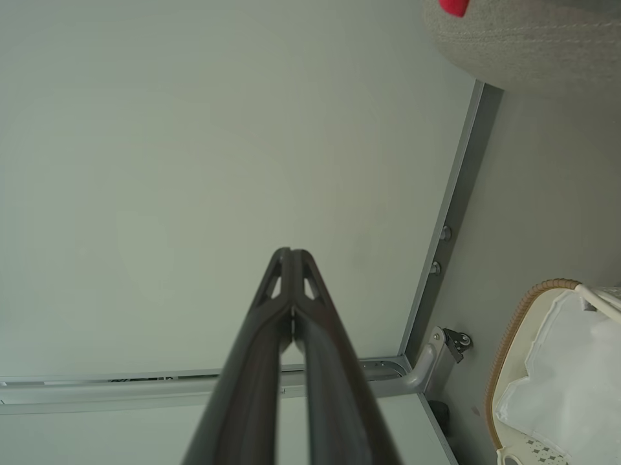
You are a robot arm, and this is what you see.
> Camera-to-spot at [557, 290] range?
39.9 cm.
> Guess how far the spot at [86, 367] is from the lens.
79.7 cm from the camera.
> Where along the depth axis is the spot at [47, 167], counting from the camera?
It's 54.4 cm away.
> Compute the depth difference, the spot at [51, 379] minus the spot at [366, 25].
26.0 cm farther.
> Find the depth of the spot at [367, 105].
Its depth is about 59.9 cm.
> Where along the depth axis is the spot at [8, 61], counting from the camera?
Looks like 45.7 cm.
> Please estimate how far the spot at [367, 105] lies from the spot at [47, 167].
Best guess: 61.1 cm.
